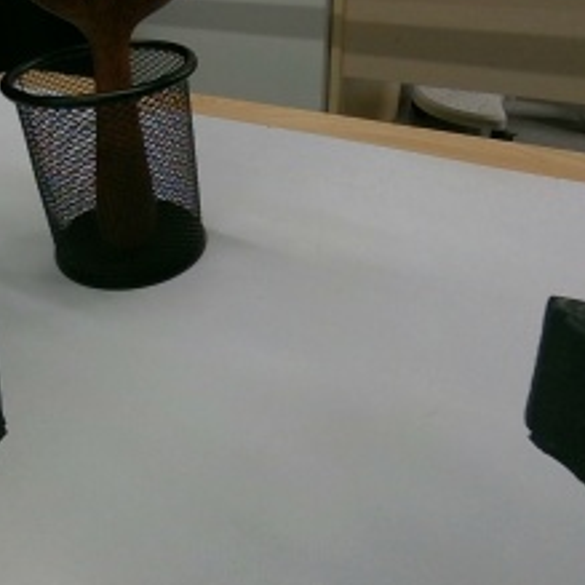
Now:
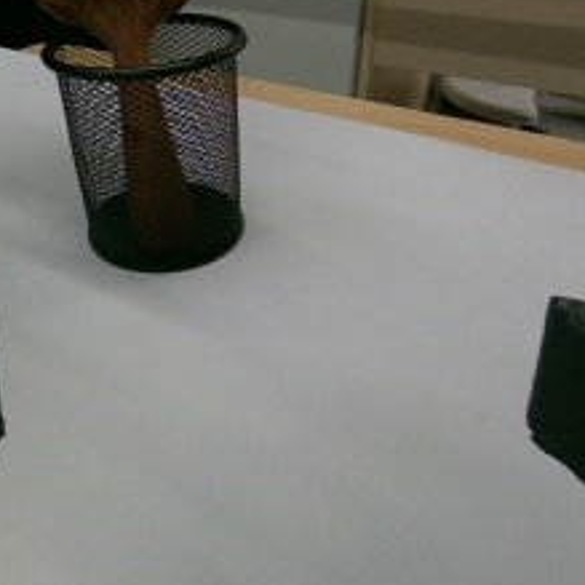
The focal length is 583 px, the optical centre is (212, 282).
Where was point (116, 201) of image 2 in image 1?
[80, 222]
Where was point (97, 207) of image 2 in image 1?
[62, 228]
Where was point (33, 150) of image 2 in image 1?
[3, 176]
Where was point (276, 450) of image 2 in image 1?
[237, 453]
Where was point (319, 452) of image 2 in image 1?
[278, 453]
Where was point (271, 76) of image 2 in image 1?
[237, 93]
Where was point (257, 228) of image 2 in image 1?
[219, 242]
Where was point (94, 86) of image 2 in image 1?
[52, 113]
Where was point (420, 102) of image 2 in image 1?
[391, 113]
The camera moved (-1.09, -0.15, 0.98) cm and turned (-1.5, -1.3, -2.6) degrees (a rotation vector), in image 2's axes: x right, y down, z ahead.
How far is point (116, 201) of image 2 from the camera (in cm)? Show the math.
In image 1: (80, 222)
Lens distortion: small
Corrected for the turn = (80, 222) rotated by (1.5, 1.3, 2.6) degrees = (97, 201)
Parallax in x = 97 - 116 = -19 px
Pixels from centre = 97 - 212 = -115 px
Depth = (focal length * move right - pixels from centre * move ahead) / parallax = (583 * (-1.09) - (-115) * 0.98) / (-19) = (-635.47 - (-112.7)) / (-19) = -522.77 / (-19) = 27.5 cm
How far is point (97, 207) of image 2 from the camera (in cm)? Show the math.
In image 1: (62, 228)
Lens distortion: small
Corrected for the turn = (62, 228) rotated by (1.5, 1.3, 2.6) degrees = (79, 206)
Parallax in x = 79 - 97 = -18 px
Pixels from centre = 79 - 212 = -133 px
Depth = (focal length * move right - pixels from centre * move ahead) / parallax = (583 * (-1.09) - (-133) * 0.98) / (-18) = (-635.47 - (-130.34)) / (-18) = -505.13 / (-18) = 28.1 cm
